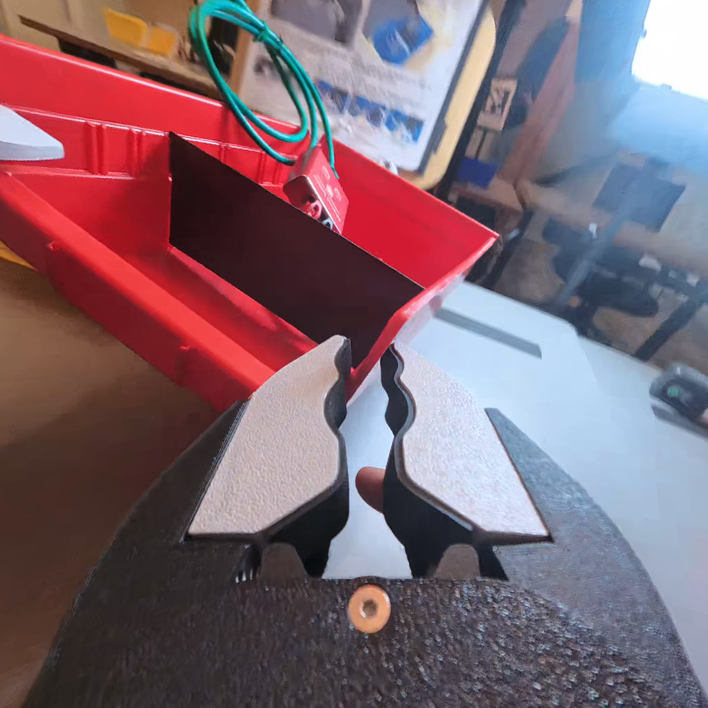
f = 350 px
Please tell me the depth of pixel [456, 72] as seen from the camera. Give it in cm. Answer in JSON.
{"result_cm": 47.1}
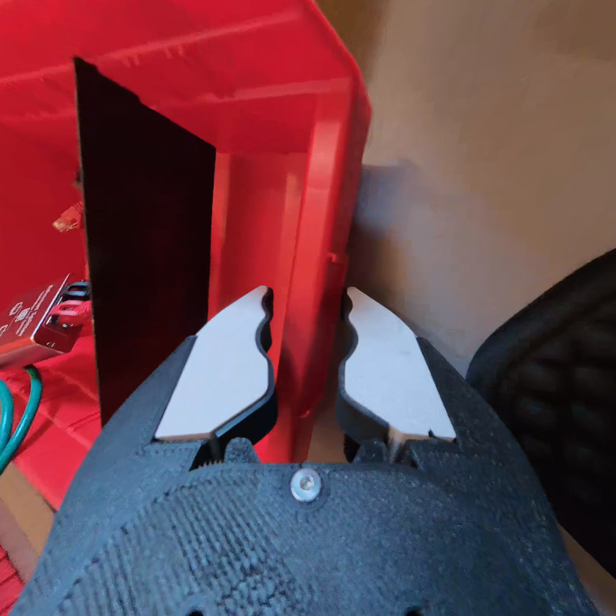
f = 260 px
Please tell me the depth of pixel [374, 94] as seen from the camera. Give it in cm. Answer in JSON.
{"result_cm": 13.3}
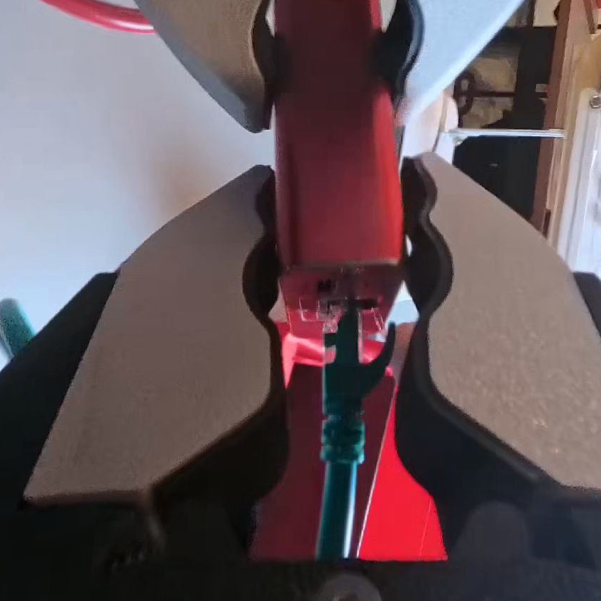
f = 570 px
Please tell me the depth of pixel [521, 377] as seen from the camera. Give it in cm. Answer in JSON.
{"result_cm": 7.6}
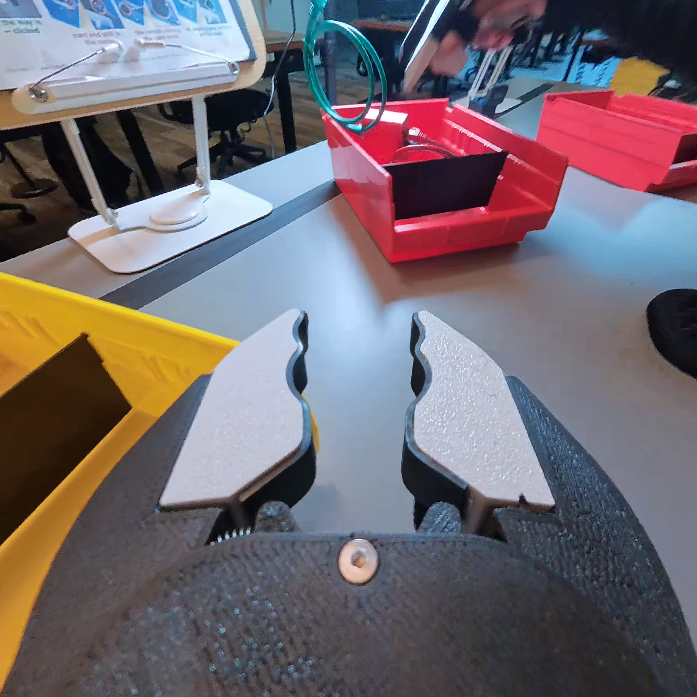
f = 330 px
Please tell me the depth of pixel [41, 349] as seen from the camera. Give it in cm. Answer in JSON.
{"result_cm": 24.5}
